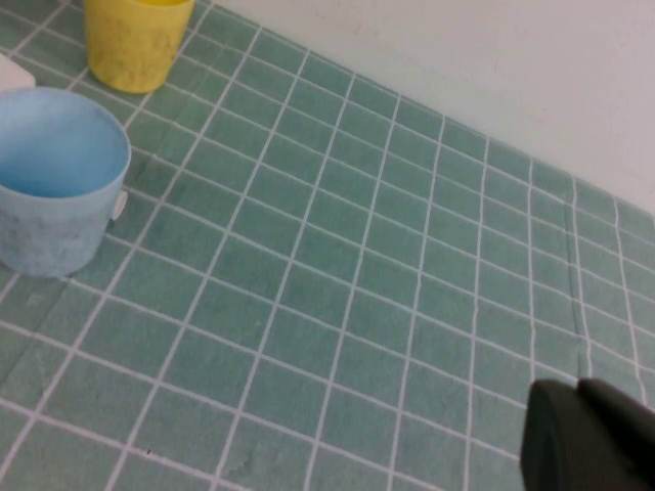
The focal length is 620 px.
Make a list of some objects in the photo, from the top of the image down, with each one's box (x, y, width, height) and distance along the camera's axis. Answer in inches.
1. yellow cup: [84, 0, 110, 93], 17.5 in
2. white object: [215, 0, 440, 212], 23.4 in
3. light blue cup: [0, 88, 131, 189], 14.5 in
4. white object: [112, 190, 16, 31], 15.8 in

